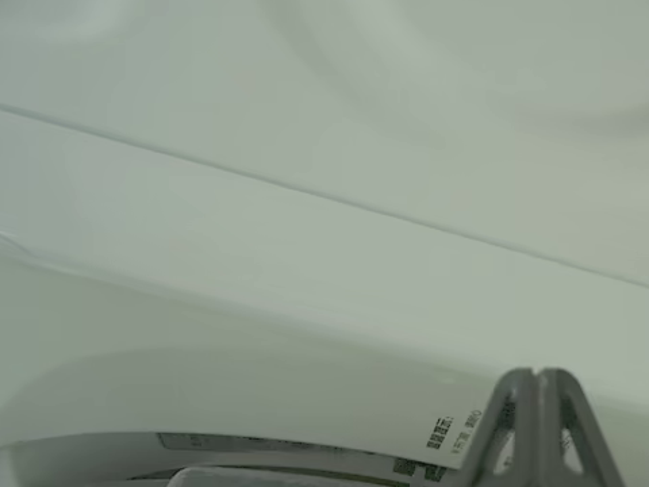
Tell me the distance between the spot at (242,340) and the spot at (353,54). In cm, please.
13 cm
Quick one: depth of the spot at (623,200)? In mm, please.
252 mm
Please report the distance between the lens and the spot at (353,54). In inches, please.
11 in
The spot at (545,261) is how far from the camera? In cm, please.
23 cm
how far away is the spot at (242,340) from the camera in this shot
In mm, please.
210 mm
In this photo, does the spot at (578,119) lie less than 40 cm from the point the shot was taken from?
yes
